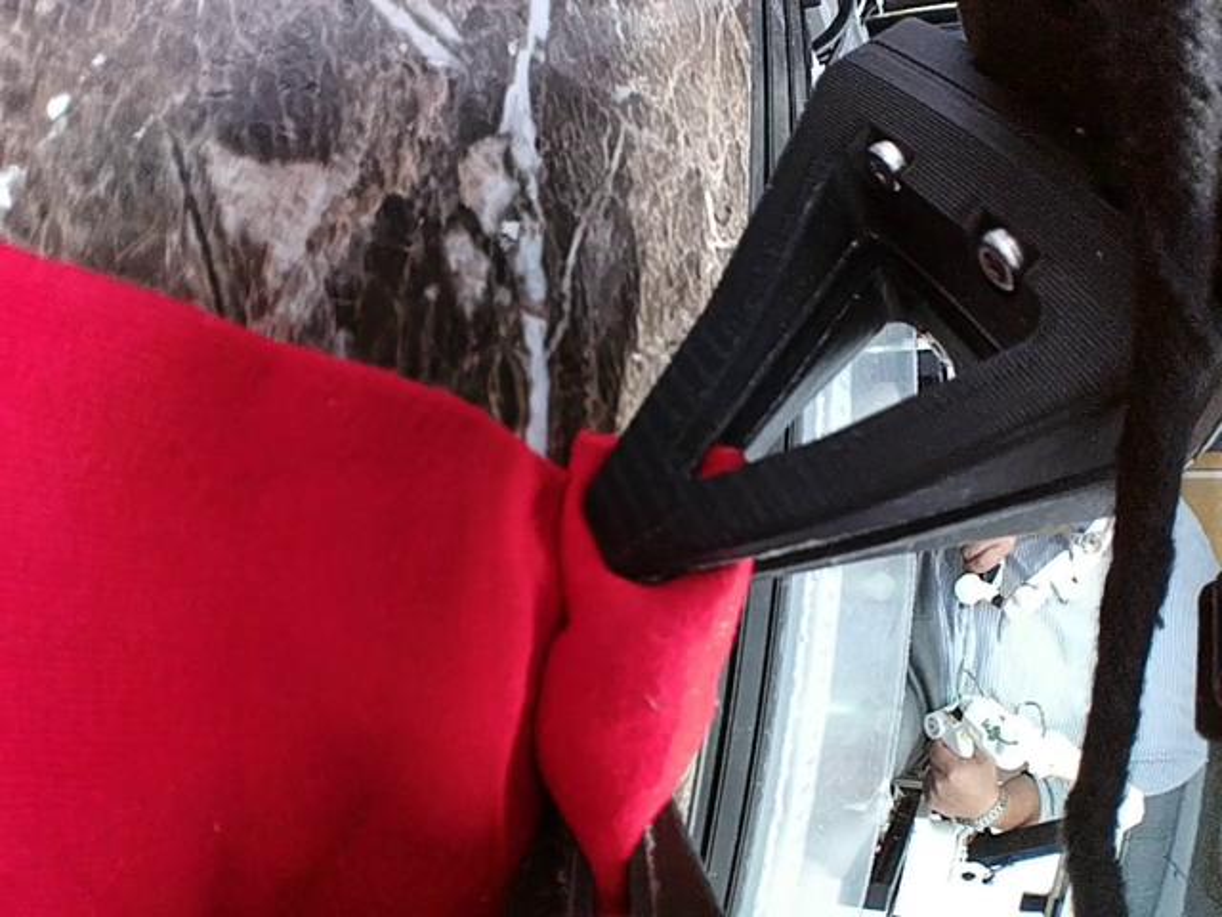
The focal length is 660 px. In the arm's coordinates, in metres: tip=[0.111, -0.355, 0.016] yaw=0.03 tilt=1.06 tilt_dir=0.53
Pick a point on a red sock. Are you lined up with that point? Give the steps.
Red sock: pixel (249, 631)
Spot straight below the gripper: (580, 795)
Gap right in the image ≈ -0.051 m
Gap up in the image ≈ 0.037 m
Image right, in the arm's axes = (cos(yaw), sin(yaw)) = (cos(0.03), sin(0.03)) = (1.000, 0.030)
Image up, in the arm's axes = (-sin(yaw), cos(yaw)) = (-0.030, 1.000)
Move = gap right × image right + gap up × image up = -0.051 × (1.000, 0.030) + 0.037 × (-0.030, 1.000) = (-0.052, 0.035) m
Target = tip + move = (0.111, -0.355) + (-0.052, 0.035) = (0.059, -0.320) m
Distance to move = √((-0.052)² + 0.035²) = 0.063 m
Lined up (within 0.02 m)? 0.063 ≥ 0.02, so no
